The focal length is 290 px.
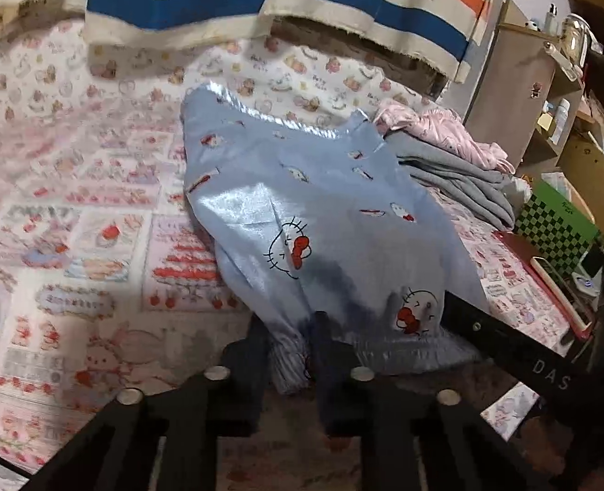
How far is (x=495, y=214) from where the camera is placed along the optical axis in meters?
0.428

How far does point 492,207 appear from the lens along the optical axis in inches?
16.53

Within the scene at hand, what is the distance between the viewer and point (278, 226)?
148mm

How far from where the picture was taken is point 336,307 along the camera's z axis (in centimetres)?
12.7

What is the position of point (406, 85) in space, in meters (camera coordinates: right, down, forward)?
(0.273, -0.406, 0.617)

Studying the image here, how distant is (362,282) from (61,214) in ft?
0.601

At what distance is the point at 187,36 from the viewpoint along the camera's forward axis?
1.094 ft

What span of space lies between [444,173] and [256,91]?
0.360m

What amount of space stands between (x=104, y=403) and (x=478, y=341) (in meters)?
0.178

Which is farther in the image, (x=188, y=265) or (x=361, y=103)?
(x=361, y=103)

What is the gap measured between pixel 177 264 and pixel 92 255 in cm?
4.9

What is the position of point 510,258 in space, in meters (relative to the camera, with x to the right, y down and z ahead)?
(0.288, 0.018, 0.319)

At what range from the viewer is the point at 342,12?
1.193 ft

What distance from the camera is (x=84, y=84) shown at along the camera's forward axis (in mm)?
335

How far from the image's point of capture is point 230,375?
0.253ft

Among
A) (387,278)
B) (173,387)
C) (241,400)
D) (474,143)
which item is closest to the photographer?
(241,400)

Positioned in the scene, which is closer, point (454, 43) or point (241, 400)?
point (241, 400)

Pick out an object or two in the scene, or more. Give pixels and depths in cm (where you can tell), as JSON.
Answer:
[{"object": "patterned bed sheet", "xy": [53, 213], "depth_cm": 13.0}, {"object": "green checkered box", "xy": [557, 223]}, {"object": "red flat case", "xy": [538, 270]}]
